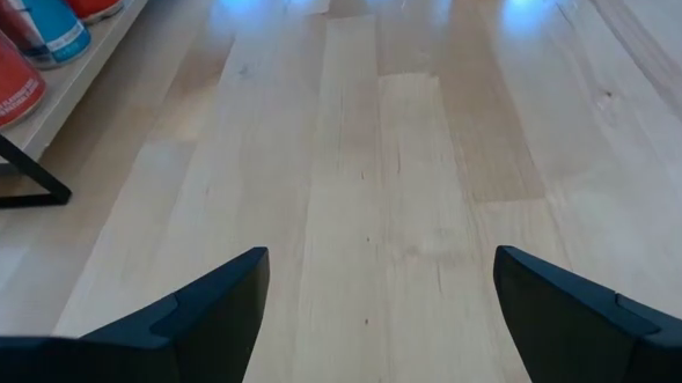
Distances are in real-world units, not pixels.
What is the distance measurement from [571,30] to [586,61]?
43 mm

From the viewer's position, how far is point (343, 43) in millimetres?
342

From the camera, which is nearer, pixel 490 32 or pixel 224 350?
pixel 224 350

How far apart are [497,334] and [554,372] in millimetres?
106

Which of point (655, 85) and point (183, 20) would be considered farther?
point (183, 20)

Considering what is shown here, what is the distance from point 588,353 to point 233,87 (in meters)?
0.315

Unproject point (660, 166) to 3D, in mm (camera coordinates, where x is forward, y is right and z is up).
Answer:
(219, 188, 15)

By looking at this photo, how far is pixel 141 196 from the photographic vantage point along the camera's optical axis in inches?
10.27

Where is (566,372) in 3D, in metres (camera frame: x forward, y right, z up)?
(0.074, 0.045, -0.036)

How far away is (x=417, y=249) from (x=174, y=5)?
0.417 metres

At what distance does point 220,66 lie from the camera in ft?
1.136

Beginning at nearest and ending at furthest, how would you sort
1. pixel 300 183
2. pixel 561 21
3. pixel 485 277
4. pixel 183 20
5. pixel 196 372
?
pixel 196 372 → pixel 485 277 → pixel 300 183 → pixel 561 21 → pixel 183 20

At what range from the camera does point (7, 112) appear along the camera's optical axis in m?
0.241

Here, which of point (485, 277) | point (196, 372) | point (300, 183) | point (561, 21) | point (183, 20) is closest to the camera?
point (196, 372)

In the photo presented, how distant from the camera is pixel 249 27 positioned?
384 mm

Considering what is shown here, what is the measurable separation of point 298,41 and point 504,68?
18.5cm

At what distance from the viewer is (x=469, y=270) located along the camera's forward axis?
196 mm

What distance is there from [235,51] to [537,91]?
26.6 cm

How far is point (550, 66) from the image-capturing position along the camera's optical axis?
0.937ft

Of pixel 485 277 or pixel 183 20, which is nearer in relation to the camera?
pixel 485 277

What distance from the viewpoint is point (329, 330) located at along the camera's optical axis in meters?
0.187

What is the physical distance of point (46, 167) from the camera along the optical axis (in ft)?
0.959

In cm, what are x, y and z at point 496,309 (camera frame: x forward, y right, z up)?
(18.2, 7.6, -5.8)
